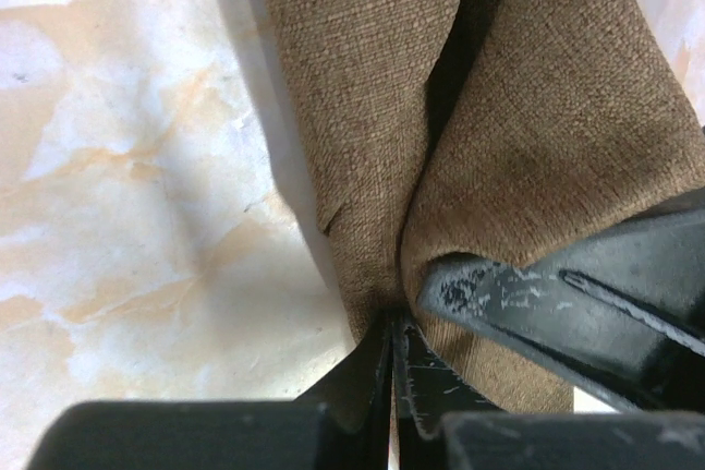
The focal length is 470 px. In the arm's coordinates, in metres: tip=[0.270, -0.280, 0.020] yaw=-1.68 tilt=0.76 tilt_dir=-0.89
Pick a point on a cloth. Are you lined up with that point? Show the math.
Cloth: at (499, 130)
Spot straight below the gripper: (381, 313)
Error right in the image ≈ 0.009 m
Error up in the image ≈ 0.061 m
Image right, in the arm's axes = (cos(yaw), sin(yaw)) = (cos(-1.68), sin(-1.68)) = (-0.109, -0.994)
Image up, in the arm's axes = (-sin(yaw), cos(yaw)) = (0.994, -0.109)
Move = error right × image right + error up × image up = 0.009 × (-0.109, -0.994) + 0.061 × (0.994, -0.109) = (0.060, -0.016) m
Goal = tip + move = (0.270, -0.280) + (0.060, -0.016) = (0.330, -0.296) m
Length of the move = √(0.060² + (-0.016)²) = 0.062 m
Lined up (within 0.02 m)? 0.062 ≥ 0.02, so no
